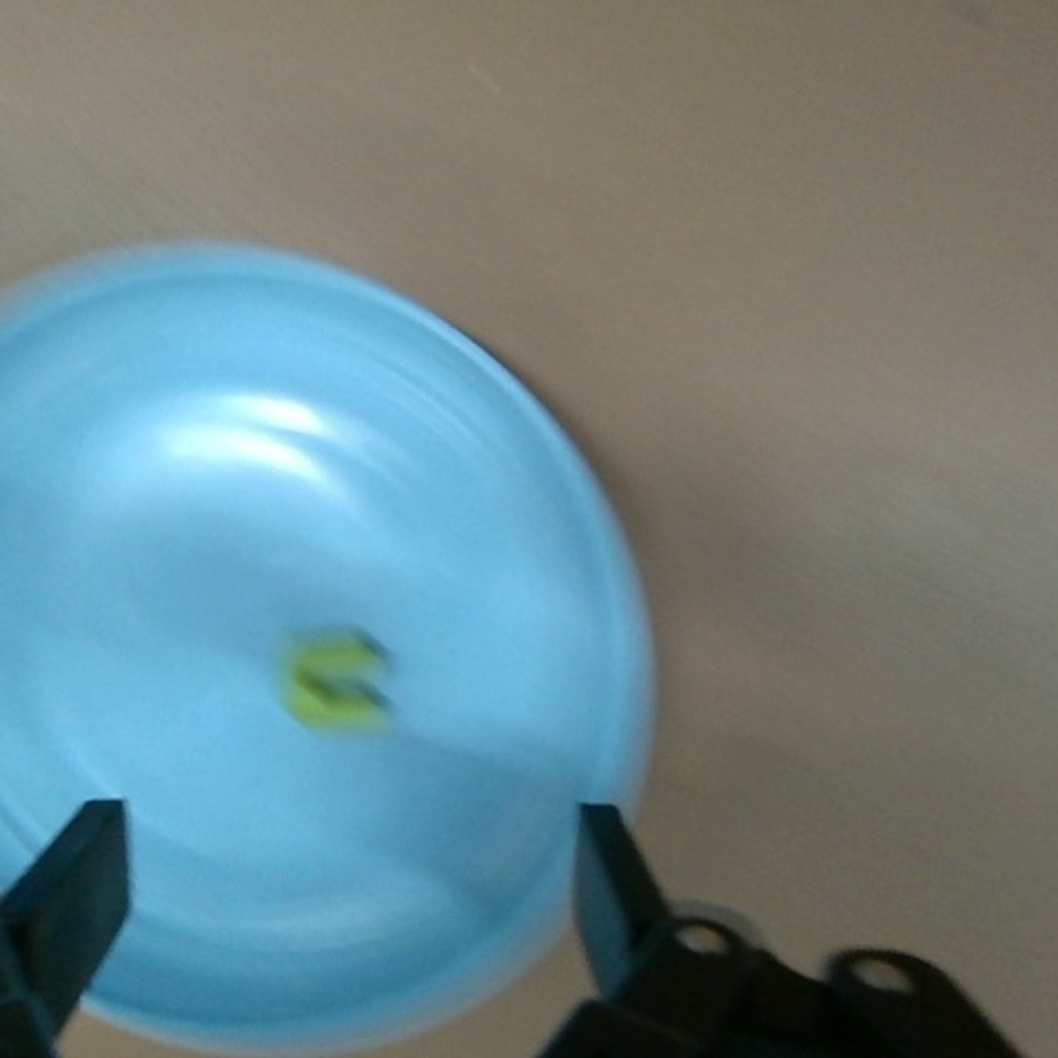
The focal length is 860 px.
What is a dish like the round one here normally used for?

Holding or serving food

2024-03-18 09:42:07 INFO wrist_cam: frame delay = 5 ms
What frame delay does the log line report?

The log line reports a frame delay of 5 ms.

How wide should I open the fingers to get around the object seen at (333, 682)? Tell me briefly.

Around 2.4cm, I'd say.

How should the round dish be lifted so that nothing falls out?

Grip it by the rim and keep it level as you lift.

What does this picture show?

A slightly blurry view of a shiny light blue round dish with a small yellow-green object in it, on a brownish surface, with dark gripper fingers at the bottom.

